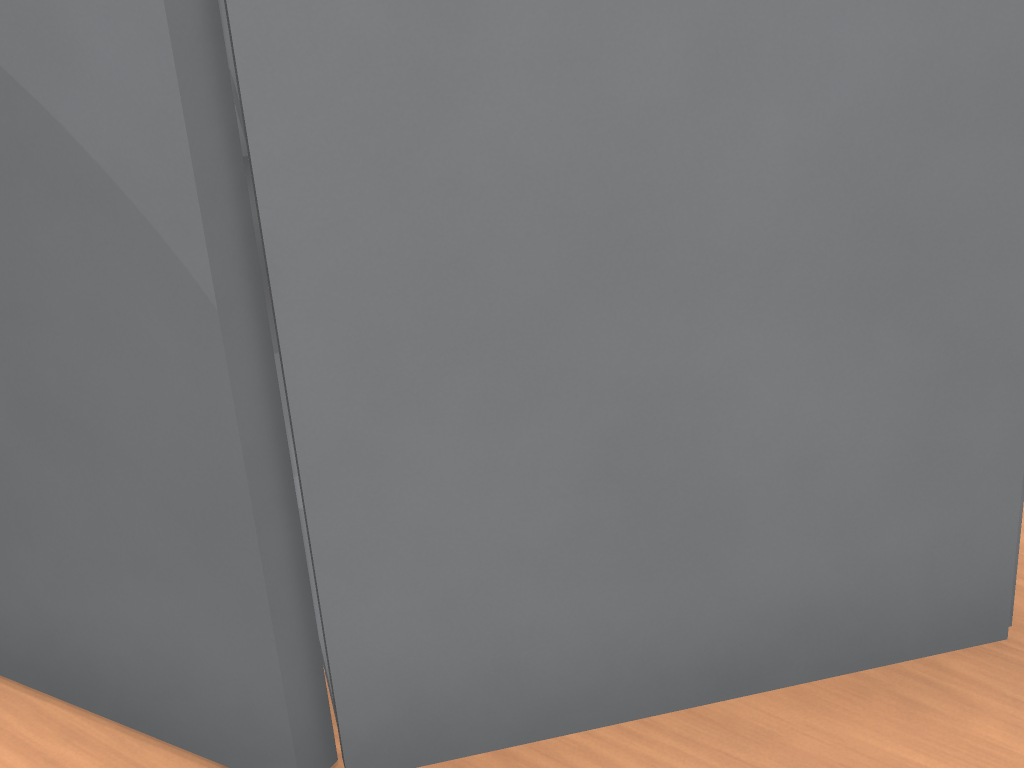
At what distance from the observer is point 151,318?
340mm

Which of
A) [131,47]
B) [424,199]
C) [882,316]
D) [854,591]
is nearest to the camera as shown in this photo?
[131,47]

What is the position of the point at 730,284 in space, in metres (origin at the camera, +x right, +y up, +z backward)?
(0.046, 0.021, -0.359)

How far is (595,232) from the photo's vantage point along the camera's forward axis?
0.345 m

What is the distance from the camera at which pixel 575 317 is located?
13.92 inches

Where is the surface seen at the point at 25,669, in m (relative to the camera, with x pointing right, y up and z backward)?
(-0.124, -0.073, -0.430)

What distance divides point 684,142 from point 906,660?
0.515 ft

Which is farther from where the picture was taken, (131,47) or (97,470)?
(97,470)

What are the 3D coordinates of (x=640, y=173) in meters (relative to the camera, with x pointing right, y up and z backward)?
(0.026, 0.042, -0.341)

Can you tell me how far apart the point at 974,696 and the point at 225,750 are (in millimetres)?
180

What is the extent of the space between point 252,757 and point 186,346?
0.110 metres

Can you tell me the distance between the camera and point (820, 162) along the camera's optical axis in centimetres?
35.0

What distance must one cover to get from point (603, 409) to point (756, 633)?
78 millimetres

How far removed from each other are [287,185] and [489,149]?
0.131ft

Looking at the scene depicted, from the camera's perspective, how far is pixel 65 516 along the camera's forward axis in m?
0.388

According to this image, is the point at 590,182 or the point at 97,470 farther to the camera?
the point at 97,470

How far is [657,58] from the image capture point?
13.01 inches

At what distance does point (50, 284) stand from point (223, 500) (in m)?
0.057

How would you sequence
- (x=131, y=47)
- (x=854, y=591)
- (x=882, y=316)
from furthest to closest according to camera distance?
1. (x=854, y=591)
2. (x=882, y=316)
3. (x=131, y=47)

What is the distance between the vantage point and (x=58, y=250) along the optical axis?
1.133ft

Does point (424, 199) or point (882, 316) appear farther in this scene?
point (882, 316)

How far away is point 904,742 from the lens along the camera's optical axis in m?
0.397

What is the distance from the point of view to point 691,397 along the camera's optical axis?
0.370 meters
